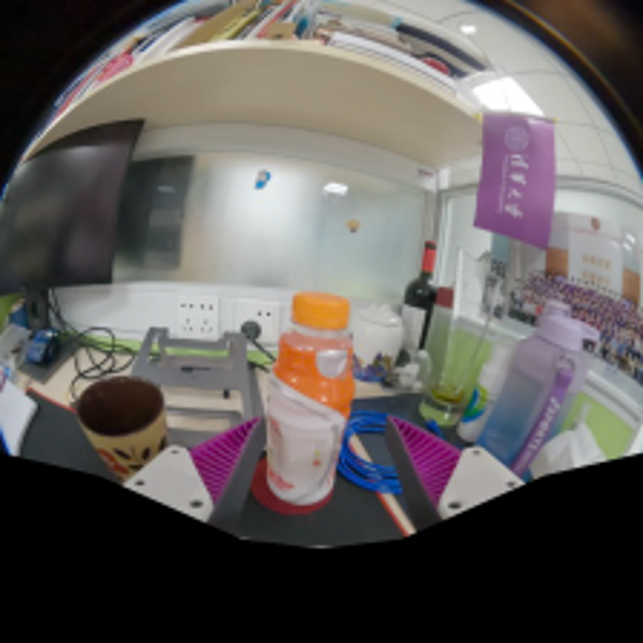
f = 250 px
What is the depth value of pixel (371, 423)? A rough figure will do. Somewhere near 33 centimetres.
What's the depth of the worktop at (351, 512) in this frame? A rough figure will do. Estimated at 19 centimetres.
Which has more distance from the camera: the red coaster at (297, 503) or pixel (162, 251)? Pixel (162, 251) sits farther back.
In this picture, how far from the camera is the orange cap at (322, 311)? A rough figure will do. I'd estimate 15 centimetres.
